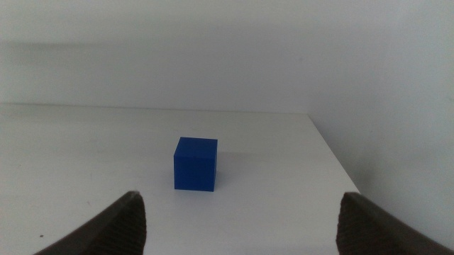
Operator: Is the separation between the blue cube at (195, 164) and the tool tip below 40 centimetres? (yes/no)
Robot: yes
